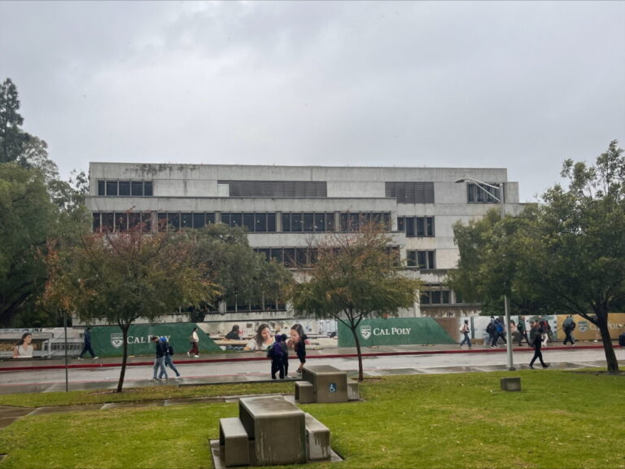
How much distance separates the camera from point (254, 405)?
35.2 feet

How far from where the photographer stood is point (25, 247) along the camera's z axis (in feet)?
127

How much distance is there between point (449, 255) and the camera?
6247 cm

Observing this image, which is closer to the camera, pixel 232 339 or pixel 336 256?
pixel 336 256

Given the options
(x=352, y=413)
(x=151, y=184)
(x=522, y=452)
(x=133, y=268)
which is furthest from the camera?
(x=151, y=184)

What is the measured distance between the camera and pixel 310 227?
5738cm

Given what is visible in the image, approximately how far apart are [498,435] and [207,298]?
2464cm

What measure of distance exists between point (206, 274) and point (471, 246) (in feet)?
62.3

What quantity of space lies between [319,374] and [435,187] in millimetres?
48844

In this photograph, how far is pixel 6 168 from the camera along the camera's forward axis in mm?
39406

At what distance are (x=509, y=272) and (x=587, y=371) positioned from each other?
180 inches

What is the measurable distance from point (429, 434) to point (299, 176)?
165 feet

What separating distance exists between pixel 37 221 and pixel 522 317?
1141 inches

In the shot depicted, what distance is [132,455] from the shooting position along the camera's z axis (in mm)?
10562

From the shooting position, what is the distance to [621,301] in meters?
46.6

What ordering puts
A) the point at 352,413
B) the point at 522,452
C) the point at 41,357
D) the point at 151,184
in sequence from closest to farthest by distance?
the point at 522,452 < the point at 352,413 < the point at 41,357 < the point at 151,184

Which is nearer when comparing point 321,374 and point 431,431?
point 431,431

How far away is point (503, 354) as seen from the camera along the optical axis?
33969mm

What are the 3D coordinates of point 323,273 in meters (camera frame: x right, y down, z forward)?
(0.35, 1.27, 21.84)

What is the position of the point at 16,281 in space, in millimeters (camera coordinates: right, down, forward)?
(-17757, 2809, 40781)

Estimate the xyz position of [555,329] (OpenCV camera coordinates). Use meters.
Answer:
(14.83, 5.79, 41.47)

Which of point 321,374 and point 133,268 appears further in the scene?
point 133,268

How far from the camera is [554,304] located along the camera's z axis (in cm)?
2494
